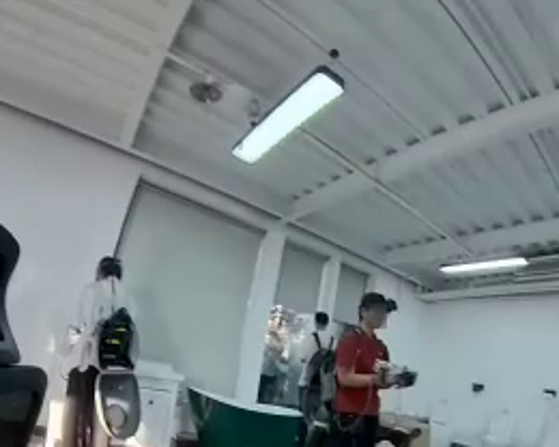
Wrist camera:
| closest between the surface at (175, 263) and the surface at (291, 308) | The surface at (175, 263) |
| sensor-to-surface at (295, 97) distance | 2.0 m |
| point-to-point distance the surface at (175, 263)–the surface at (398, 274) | 3.3 m |
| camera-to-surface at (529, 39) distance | 1.4 m |
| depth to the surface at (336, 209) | 3.9 m |
